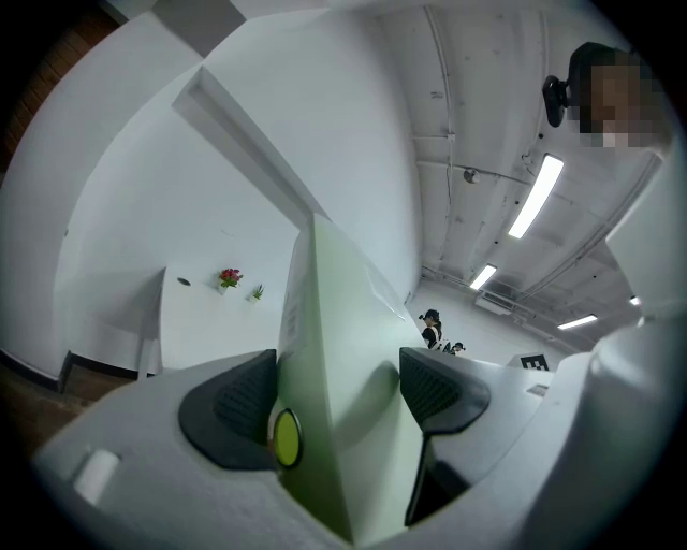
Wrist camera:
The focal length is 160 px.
the point at (376, 222) camera depth - 1.61 metres
the point at (491, 235) distance from lens - 2.47 metres
the point at (347, 193) camera depth - 1.14 metres
the point at (219, 198) z-depth - 0.66 metres
the point at (473, 176) depth value - 1.45 metres
camera-to-point at (357, 213) distance - 1.33 metres
